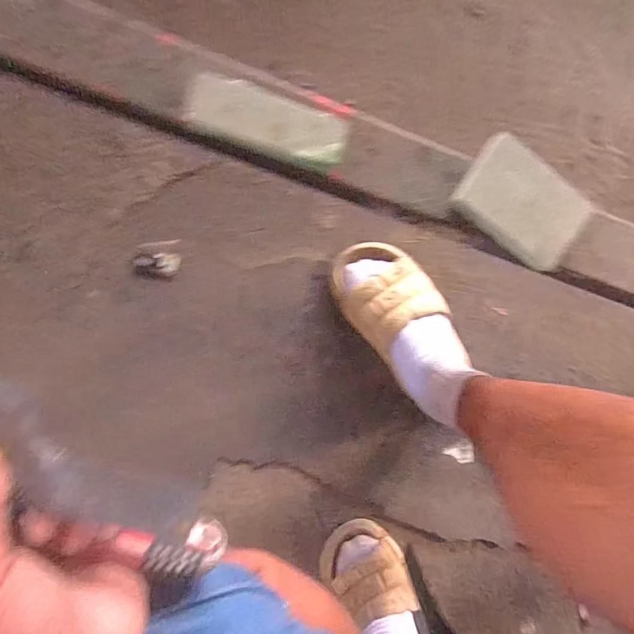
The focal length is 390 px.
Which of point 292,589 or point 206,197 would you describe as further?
point 206,197

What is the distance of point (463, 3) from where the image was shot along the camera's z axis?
0.52 m

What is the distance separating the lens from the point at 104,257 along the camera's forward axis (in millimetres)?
494

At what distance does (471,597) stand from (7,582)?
0.65 metres

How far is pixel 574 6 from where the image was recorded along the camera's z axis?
51.5 cm

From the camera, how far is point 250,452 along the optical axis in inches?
21.11

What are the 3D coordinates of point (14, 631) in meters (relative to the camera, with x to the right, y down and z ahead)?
(-0.122, 0.127, 0.157)

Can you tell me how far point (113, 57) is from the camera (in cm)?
29.3

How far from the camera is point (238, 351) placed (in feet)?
1.77

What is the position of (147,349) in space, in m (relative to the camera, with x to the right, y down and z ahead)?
(-0.222, 0.043, 0.508)

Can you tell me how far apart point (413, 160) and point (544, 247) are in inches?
5.06

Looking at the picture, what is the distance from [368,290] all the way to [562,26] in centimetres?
44.4

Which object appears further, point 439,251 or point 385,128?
point 439,251

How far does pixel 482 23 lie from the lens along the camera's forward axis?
51.7 cm

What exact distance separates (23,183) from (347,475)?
56.4 centimetres

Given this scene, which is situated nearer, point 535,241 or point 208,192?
point 535,241

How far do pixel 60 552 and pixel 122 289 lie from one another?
14.52 inches

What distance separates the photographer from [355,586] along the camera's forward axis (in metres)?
0.52

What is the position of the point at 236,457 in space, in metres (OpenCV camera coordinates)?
(-0.110, 0.193, 0.531)

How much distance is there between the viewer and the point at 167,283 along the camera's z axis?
50.8cm

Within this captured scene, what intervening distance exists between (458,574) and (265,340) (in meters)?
0.46
